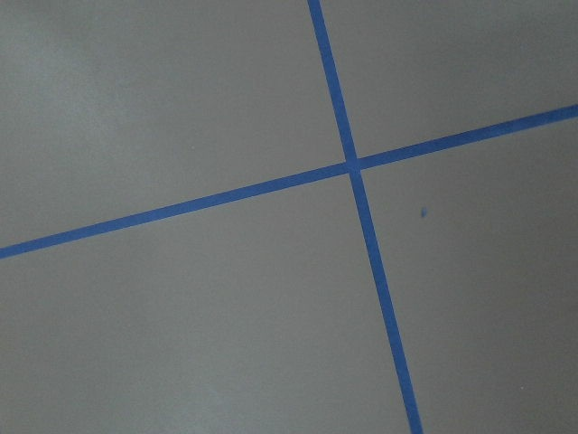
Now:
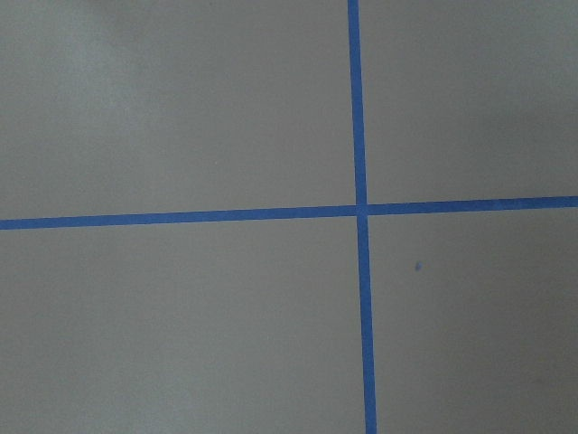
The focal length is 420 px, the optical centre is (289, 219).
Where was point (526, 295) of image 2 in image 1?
[543, 220]
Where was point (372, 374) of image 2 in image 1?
[396, 333]
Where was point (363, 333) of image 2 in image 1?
[379, 292]
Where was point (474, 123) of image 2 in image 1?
[455, 49]
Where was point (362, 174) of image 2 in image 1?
[346, 127]
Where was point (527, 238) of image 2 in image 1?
[534, 159]
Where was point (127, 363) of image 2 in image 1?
[146, 370]
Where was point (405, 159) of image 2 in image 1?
[388, 103]
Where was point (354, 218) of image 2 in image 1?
[347, 176]
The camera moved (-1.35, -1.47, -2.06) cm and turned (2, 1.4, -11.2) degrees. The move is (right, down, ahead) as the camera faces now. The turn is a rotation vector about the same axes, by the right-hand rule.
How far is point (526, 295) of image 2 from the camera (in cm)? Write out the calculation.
Match in image 1: (543, 220)
Lens distortion: small
Corrected for the turn = (543, 220) rotated by (-2, -1.4, 11.2) degrees = (524, 282)
Disparity in y = 282 - 295 = -13 px
Pixels from centre = 282 - 219 = 63 px
Depth = (focal length * move down - pixels from centre * move ahead) / disparity = (420 * (-1.47) - 63 * (-2.06)) / (-13) = (-617.4 - (-129.78)) / (-13) = -487.62 / (-13) = 37.5 cm
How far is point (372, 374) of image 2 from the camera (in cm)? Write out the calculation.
Match in image 1: (396, 333)
Lens distortion: small
Corrected for the turn = (396, 333) rotated by (-2, -1.4, 11.2) degrees = (361, 366)
Disparity in x = 361 - 372 = -11 px
Pixels from centre = 361 - 289 = 72 px
Depth = (focal length * move right - pixels from centre * move ahead) / disparity = (420 * (-1.35) - 72 * (-2.06)) / (-11) = (-567 - (-148.32)) / (-11) = -418.68 / (-11) = 38.1 cm
